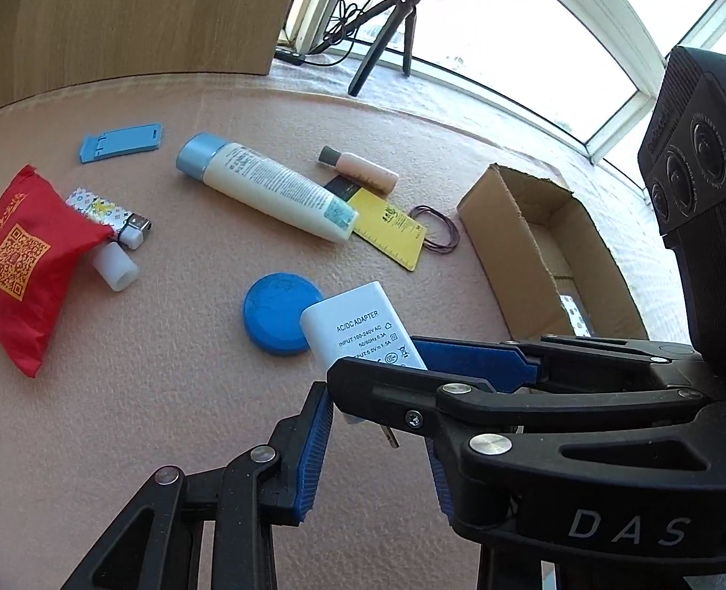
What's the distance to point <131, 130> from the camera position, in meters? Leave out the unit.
0.213
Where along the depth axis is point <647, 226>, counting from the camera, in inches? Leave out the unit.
32.3
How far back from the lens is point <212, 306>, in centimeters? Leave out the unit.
18.1
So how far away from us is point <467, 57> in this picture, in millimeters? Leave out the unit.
515
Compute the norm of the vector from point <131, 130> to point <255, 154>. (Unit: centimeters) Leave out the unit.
13.8
